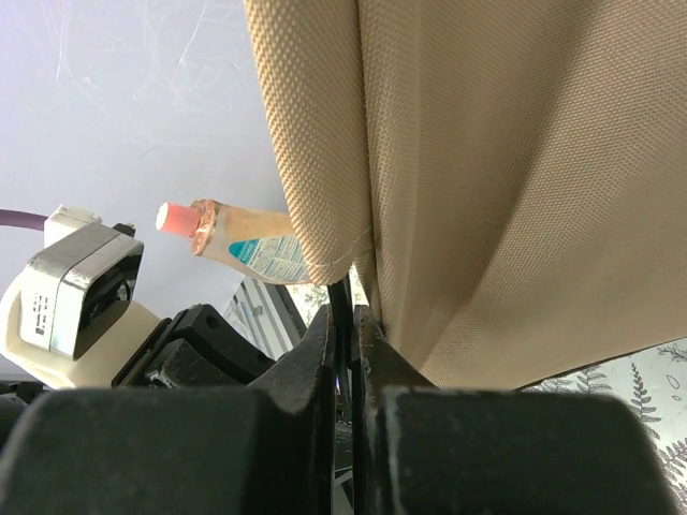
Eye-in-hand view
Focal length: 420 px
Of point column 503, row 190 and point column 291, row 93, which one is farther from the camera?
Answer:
point column 503, row 190
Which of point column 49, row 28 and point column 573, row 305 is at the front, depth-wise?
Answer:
point column 573, row 305
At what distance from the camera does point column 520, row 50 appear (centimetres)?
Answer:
approximately 10.8 centimeters
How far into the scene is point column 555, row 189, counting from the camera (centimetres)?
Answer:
approximately 12.9 centimeters
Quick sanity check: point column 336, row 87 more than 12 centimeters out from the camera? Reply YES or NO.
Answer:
NO
